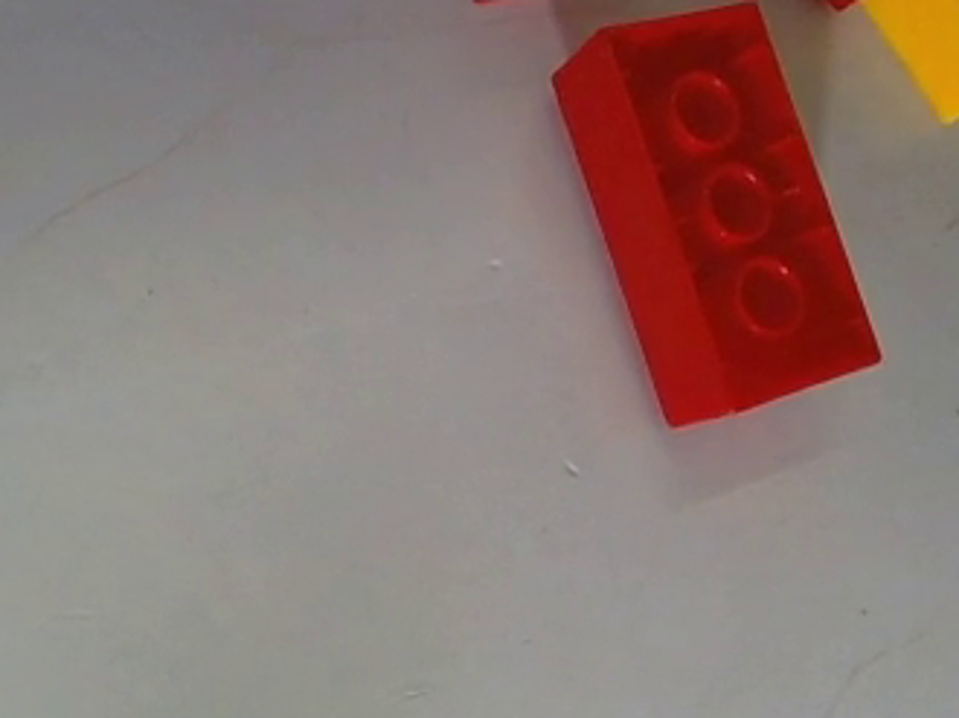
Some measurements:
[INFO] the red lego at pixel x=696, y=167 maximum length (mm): 63
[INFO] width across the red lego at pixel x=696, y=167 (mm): 36
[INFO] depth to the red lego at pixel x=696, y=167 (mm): 184
